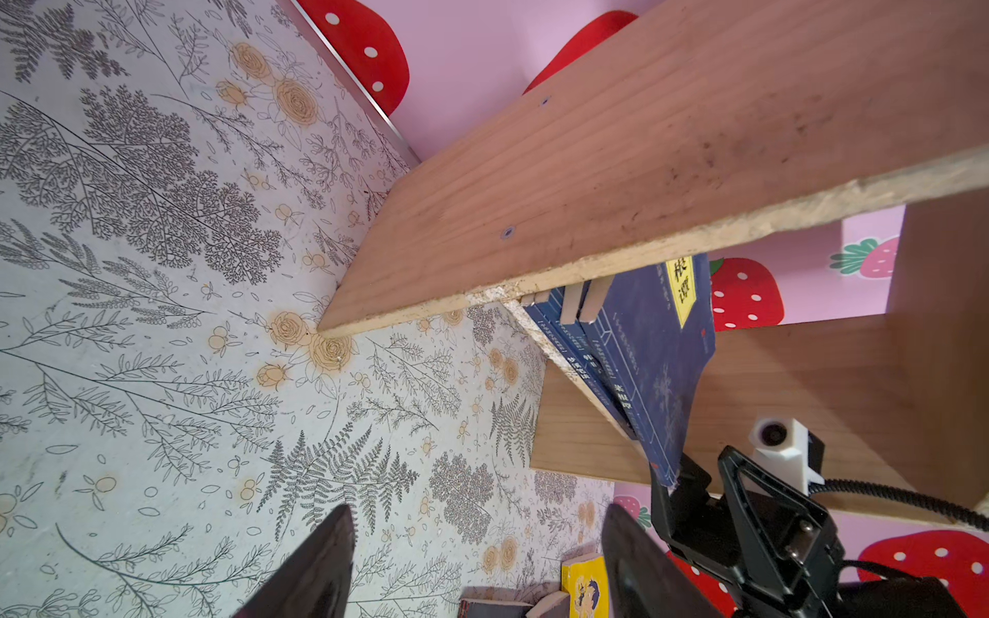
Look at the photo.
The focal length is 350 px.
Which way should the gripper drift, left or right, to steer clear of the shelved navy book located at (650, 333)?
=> Left
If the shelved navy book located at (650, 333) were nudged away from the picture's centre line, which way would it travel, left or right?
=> Right
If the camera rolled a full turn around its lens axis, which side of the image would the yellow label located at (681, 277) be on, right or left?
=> Right
